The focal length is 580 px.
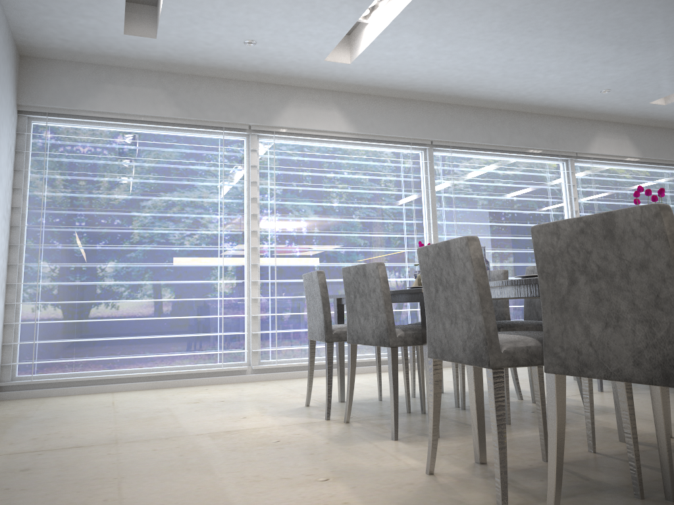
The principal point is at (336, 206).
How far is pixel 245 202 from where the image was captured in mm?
4986

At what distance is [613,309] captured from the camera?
4.32 feet

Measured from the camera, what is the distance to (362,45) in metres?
4.49

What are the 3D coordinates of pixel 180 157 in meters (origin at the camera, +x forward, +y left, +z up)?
(4.85, 1.31, 0.41)

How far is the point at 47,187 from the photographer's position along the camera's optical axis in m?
4.45

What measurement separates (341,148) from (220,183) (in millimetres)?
1180

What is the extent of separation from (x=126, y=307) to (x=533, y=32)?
3.70 m

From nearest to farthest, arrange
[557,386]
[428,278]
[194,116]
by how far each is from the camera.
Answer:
1. [557,386]
2. [428,278]
3. [194,116]

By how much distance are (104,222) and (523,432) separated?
342cm

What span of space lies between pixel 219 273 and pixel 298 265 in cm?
68

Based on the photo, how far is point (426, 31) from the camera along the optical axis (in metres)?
4.19

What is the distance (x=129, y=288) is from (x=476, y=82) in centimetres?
342

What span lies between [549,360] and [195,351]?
3.65 meters

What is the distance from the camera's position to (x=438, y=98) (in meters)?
5.56

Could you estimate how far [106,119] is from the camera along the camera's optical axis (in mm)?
4616

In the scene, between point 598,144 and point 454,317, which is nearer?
point 454,317

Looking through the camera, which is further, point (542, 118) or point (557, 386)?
point (542, 118)

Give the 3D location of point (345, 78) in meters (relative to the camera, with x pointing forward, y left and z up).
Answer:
(5.02, -0.07, 1.11)

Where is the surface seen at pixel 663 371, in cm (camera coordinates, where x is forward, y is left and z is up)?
(121, -68, -34)

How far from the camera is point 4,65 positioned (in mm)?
3817

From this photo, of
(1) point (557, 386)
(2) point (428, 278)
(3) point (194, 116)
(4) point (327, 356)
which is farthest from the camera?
(3) point (194, 116)

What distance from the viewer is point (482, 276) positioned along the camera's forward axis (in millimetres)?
1677

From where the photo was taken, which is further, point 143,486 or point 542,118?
point 542,118
